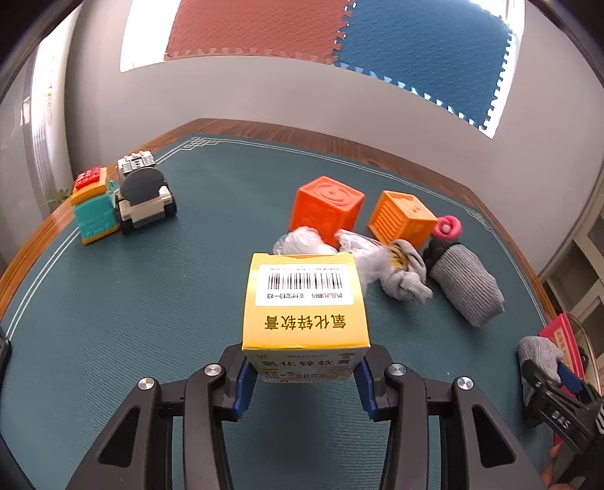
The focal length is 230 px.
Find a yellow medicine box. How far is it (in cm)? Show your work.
Pixel: (305, 322)
Edge pixels: (243, 318), (365, 317)
Apparent span = sqrt((365 - 243)^2 + (318 - 317)^2) = 122 px
Physical span: about 4.4 cm
Depth = focal length * physical span / apparent span = 230 * 4.4 / 122 = 8.3 cm
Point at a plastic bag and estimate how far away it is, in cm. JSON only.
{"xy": [302, 240], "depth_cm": 17.6}
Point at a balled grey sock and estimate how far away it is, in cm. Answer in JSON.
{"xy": [460, 273], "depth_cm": 20.3}
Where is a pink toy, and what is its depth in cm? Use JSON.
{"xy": [447, 230], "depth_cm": 29.4}
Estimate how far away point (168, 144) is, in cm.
39.7
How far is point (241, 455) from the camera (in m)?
0.10
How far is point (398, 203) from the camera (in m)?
0.24
